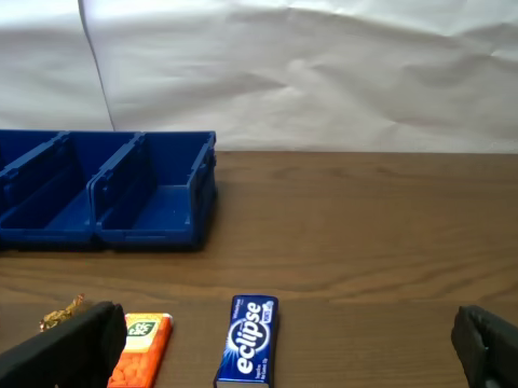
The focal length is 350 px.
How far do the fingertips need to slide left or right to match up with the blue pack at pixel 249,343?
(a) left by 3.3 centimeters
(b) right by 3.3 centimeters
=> a
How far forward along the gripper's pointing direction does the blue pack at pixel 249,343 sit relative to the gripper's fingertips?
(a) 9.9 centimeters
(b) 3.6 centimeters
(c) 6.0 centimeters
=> a
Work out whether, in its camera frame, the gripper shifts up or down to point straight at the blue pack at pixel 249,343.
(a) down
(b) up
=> a
